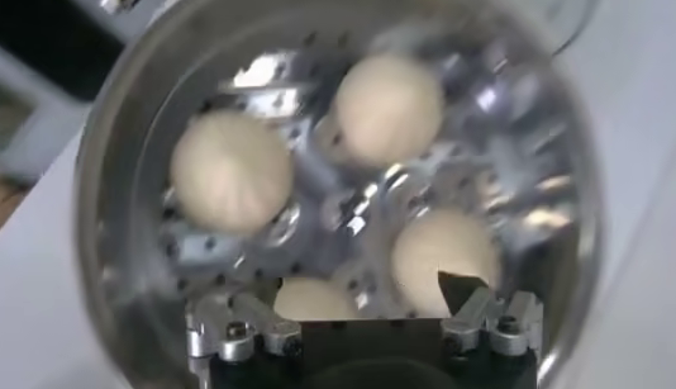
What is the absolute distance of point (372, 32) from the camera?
0.296 metres

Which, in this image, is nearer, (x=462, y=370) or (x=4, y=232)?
(x=462, y=370)

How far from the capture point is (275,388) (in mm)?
129

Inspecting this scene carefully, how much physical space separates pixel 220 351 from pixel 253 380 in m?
0.017

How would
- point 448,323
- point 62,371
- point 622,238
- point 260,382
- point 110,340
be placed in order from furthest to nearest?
1. point 622,238
2. point 62,371
3. point 110,340
4. point 448,323
5. point 260,382

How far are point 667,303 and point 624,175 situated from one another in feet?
0.596

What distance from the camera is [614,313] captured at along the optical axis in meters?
0.534

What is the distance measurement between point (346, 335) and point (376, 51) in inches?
8.40

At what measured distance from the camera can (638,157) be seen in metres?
0.559

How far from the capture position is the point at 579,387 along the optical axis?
505 mm

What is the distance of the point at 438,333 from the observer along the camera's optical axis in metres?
0.155

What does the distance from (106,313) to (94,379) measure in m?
0.175

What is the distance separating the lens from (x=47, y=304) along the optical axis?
0.389 metres

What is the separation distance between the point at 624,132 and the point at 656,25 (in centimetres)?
16.3

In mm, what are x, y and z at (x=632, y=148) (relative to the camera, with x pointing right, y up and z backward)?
(405, 63, -559)

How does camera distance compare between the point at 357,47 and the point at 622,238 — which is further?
the point at 622,238

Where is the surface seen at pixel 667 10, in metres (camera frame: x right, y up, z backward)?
(0.471, 0.262, -0.577)

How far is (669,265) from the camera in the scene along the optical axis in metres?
0.552

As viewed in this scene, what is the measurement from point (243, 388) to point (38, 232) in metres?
0.369

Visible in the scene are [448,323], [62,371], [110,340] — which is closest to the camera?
[448,323]

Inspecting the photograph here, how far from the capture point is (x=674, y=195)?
22.15 inches

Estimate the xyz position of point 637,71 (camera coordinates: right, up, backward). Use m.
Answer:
(0.419, 0.172, -0.568)

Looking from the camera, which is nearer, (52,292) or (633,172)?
(52,292)
